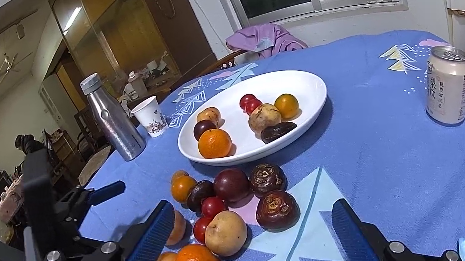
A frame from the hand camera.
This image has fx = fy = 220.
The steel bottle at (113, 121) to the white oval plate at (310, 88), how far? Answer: 41.4cm
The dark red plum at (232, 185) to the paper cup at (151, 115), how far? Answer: 34.2cm
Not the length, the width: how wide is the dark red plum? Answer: 4.0cm
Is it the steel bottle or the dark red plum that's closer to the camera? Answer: The dark red plum
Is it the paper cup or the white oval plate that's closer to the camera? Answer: The white oval plate
